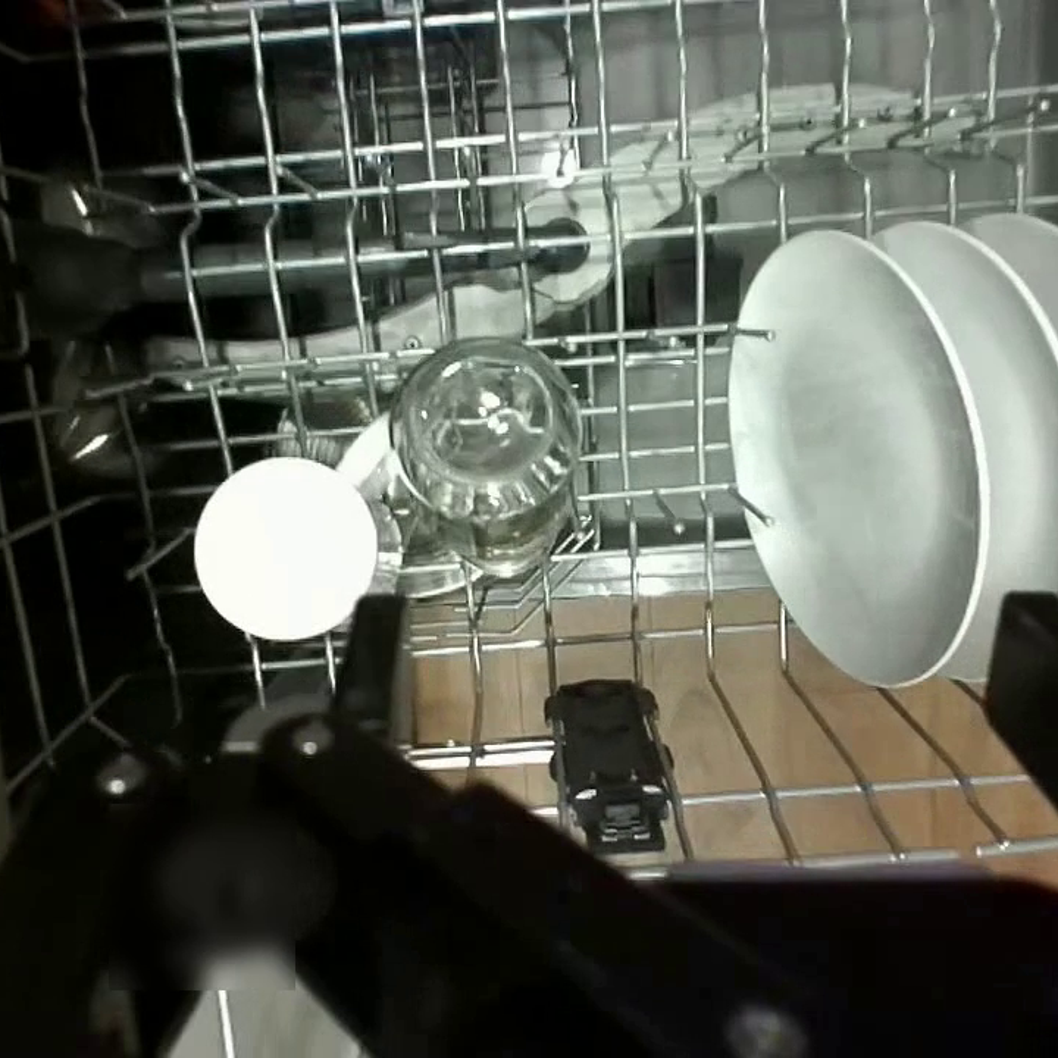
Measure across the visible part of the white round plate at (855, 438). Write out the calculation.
Real span ~ 19.8 cm
Edges: (802, 234), (914, 681)
Span in the image = sqrt((914 - 802)**2 + (681 - 234)**2) = 461 px
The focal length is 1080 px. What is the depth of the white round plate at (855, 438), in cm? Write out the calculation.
Distance = focal length * real span / span in the image = 1080 * 19.8 / 461 = 46.4 cm
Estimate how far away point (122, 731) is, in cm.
57.4
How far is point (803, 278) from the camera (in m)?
0.48
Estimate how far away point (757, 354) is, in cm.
53.0
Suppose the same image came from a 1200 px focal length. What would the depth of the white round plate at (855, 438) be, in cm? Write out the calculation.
Distance = focal length * real span / span in the image = 1200 * 19.8 / 461 = 51.5 cm
